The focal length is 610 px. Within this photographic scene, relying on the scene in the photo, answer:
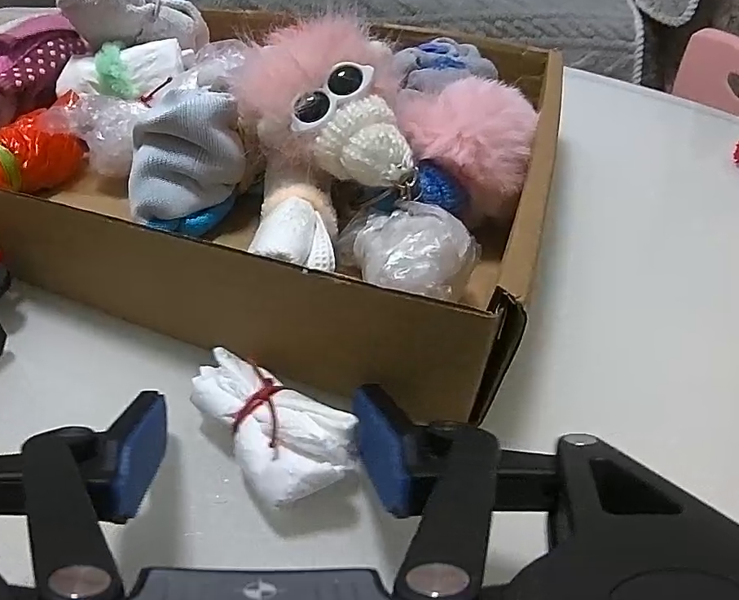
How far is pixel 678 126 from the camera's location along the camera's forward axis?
36.0 cm

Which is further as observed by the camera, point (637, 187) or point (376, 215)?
point (637, 187)

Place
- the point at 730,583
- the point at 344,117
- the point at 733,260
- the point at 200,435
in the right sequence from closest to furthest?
the point at 730,583 < the point at 200,435 < the point at 344,117 < the point at 733,260

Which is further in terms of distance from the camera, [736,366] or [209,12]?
[209,12]

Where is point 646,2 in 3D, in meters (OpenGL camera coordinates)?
(0.501, 0.491, -0.882)

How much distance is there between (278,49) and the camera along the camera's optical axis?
0.672ft

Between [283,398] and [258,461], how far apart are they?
0.063 ft

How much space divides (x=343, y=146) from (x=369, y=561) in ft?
0.417

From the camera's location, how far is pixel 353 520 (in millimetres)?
148

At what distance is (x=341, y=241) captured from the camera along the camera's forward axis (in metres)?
0.199

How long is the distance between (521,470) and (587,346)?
120 mm

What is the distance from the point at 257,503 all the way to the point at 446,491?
0.083 meters

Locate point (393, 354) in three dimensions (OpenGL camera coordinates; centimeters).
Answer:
(0.6, -1.4, -15.3)

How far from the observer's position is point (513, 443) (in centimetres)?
17.0

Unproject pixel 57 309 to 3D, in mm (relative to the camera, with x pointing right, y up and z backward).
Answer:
(-111, -5, -198)

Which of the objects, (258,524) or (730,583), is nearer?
(730,583)

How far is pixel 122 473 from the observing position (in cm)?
9.1

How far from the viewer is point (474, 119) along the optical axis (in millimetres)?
210

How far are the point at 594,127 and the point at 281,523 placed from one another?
29.9 cm

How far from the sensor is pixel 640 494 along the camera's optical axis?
0.267ft

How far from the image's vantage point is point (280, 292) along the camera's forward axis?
153 millimetres

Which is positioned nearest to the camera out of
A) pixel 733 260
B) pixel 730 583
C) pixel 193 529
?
pixel 730 583

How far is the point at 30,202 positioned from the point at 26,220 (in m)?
0.010
